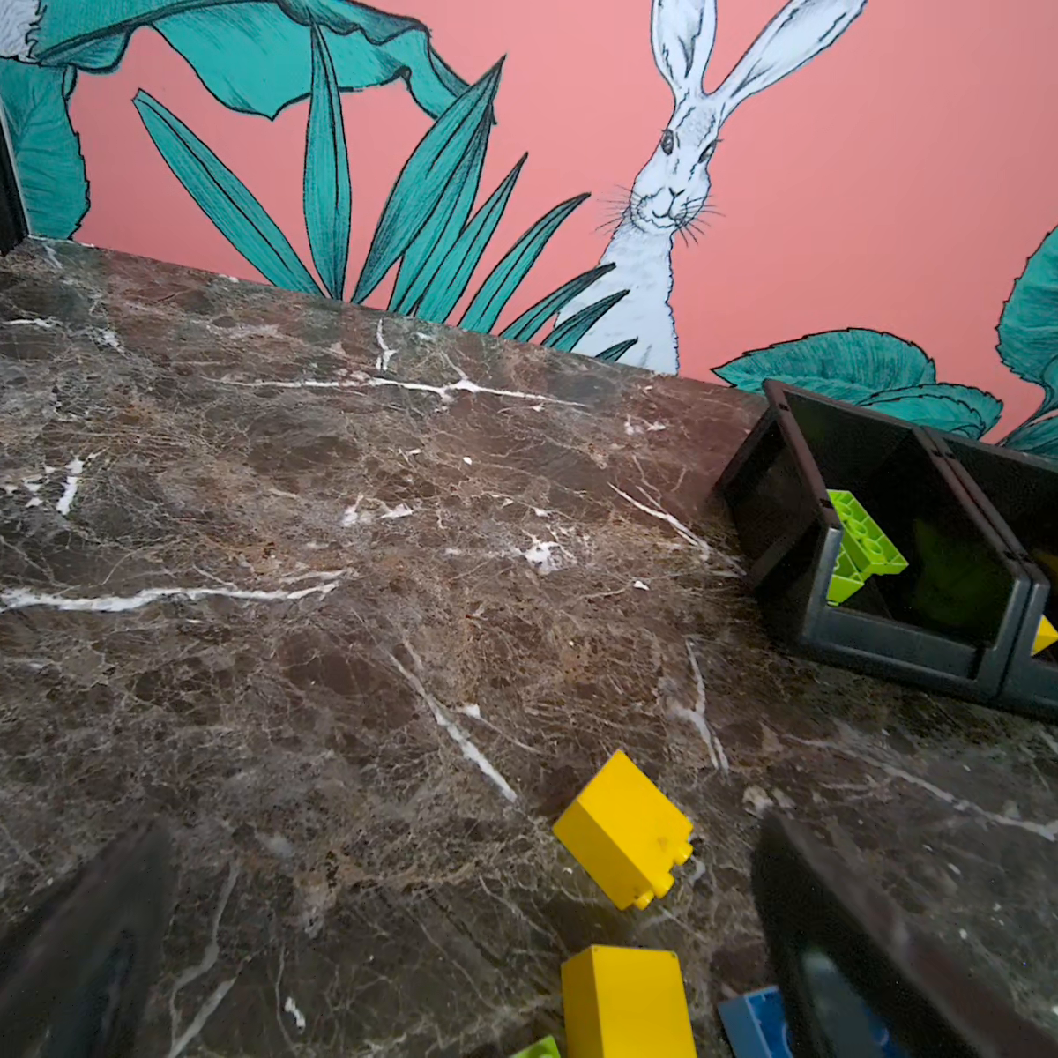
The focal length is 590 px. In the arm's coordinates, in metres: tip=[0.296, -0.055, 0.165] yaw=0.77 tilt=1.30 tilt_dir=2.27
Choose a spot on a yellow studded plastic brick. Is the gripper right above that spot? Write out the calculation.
Yellow studded plastic brick: at (622, 828)
Going straight down, the gripper lands at: (339, 1036)
Error right in the picture ≈ 0.098 m
Error up in the picture ≈ 0.057 m
Picture right, in the arm's axes = (cos(yaw), sin(yaw)) = (cos(0.77), sin(0.77)) = (0.718, 0.696)
Picture up, in the arm's axes = (-sin(yaw), cos(yaw)) = (-0.696, 0.718)
Move = error right * picture right + error up * picture up = 0.098 * (0.718, 0.696) + 0.057 * (-0.696, 0.718) = (0.031, 0.109) m
Target = tip + move = (0.296, -0.055) + (0.031, 0.109) = (0.327, 0.054) m
Distance to move = sqrt(0.031^2 + 0.109^2) = 0.113 m
Lined up (within 0.02 m)? 0.113 >= 0.02, so no
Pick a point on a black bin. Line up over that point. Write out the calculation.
Black bin: at (916, 633)
Going straight down, the gripper lands at: (339, 1036)
Error right in the picture ≈ 0.288 m
Error up in the picture ≈ 0.159 m
Picture right, in the arm's axes = (cos(yaw), sin(yaw)) = (cos(0.77), sin(0.77)) = (0.718, 0.696)
Picture up, in the arm's axes = (-sin(yaw), cos(yaw)) = (-0.696, 0.718)
Move = error right * picture right + error up * picture up = 0.288 * (0.718, 0.696) + 0.159 * (-0.696, 0.718) = (0.096, 0.315) m
Target = tip + move = (0.296, -0.055) + (0.096, 0.315) = (0.392, 0.260) m
Distance to move = sqrt(0.096^2 + 0.315^2) = 0.329 m
Lined up before the move (within 0.02 m)? 0.329 >= 0.02, so no
